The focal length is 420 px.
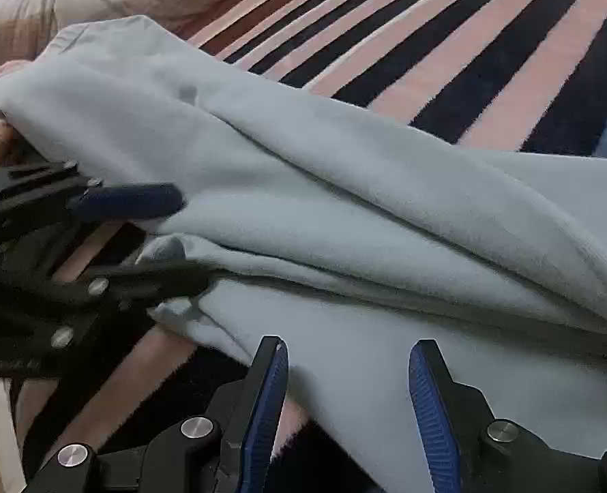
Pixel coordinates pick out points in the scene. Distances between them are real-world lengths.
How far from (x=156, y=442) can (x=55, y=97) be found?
251 mm

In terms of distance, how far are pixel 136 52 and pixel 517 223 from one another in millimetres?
312

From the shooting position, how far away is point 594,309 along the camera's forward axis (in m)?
0.093

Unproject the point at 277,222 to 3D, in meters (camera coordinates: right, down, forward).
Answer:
(-0.011, -0.010, 0.170)

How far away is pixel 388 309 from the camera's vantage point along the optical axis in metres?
0.142

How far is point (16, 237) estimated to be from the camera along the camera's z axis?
6.68 inches

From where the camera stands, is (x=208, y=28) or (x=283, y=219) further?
(x=208, y=28)

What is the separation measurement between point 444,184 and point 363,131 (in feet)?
0.154

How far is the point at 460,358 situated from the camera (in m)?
0.119

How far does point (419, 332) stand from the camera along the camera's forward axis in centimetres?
13.1

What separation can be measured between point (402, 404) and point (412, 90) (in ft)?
0.588

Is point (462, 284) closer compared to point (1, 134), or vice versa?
point (462, 284)

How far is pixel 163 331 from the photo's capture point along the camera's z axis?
18.9 cm

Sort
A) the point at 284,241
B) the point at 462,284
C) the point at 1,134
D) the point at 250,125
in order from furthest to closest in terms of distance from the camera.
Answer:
the point at 1,134
the point at 250,125
the point at 284,241
the point at 462,284

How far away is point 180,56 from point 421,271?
9.91 inches

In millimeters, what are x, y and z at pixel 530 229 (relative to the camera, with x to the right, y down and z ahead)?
(65, -5, 108)

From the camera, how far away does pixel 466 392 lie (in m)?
0.090

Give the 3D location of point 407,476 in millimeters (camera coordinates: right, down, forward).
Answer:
(28, 66, 105)

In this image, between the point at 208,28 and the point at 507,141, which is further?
the point at 208,28

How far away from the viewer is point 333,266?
149 mm

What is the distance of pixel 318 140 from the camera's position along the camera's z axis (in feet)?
0.567

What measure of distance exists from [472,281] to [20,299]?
0.158 m

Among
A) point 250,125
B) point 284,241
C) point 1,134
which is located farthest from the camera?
point 1,134
